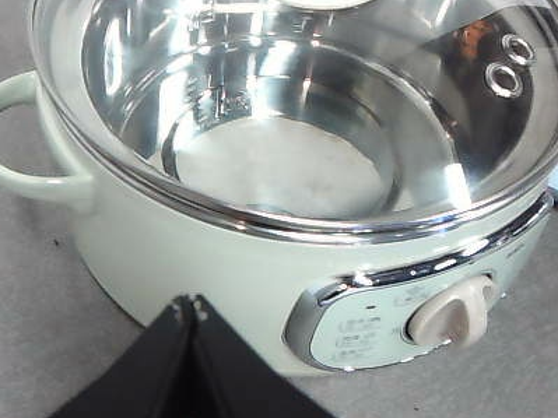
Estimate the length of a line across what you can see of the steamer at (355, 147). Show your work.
True size ≈ 23.3 cm
Opposite edges: (31, 0), (541, 232)
Apparent size = √((541 - 31)² + (232 - 0)²) = 560 px
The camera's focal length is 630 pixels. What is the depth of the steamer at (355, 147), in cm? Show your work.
Depth = focal length · true size / apparent size = 630 · 23.3 / 560 = 26.2 cm
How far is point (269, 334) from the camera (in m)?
0.266
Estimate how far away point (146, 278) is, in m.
0.278
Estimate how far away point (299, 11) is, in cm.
25.3
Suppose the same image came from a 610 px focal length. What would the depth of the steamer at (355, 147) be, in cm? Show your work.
Depth = focal length · true size / apparent size = 610 · 23.3 / 560 = 25.4 cm
